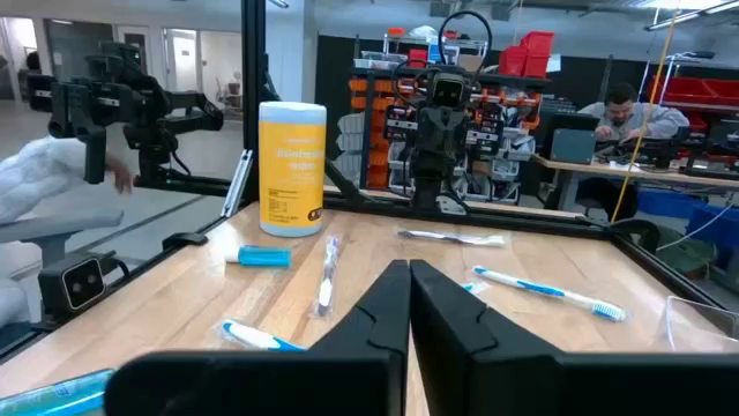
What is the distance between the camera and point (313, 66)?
4.65 metres
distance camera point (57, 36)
4.33 metres
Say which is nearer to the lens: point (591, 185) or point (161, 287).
point (161, 287)
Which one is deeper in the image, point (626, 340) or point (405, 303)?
point (626, 340)
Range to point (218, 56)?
4.56 metres
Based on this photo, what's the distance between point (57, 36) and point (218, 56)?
1.83 metres
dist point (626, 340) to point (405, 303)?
0.46 metres
